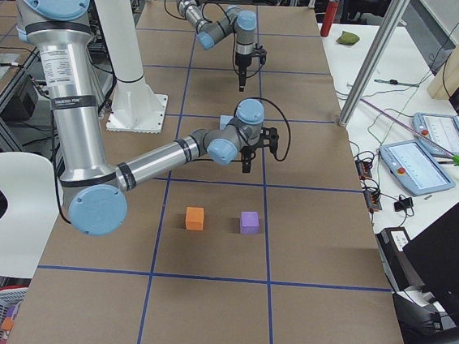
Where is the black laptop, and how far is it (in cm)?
(439, 254), 86.2 cm
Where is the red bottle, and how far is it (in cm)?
(329, 17), 198.7 cm
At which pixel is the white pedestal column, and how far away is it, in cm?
(135, 105), 136.4 cm
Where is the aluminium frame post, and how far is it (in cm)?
(393, 19), 102.0 cm
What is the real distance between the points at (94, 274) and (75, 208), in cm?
50.0
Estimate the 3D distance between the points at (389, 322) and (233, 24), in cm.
122.5
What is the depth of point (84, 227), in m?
0.62
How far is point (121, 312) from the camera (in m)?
0.95
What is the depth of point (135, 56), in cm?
119.6
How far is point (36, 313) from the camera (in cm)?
94.8
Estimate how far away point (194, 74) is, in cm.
167.9
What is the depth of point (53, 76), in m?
0.57
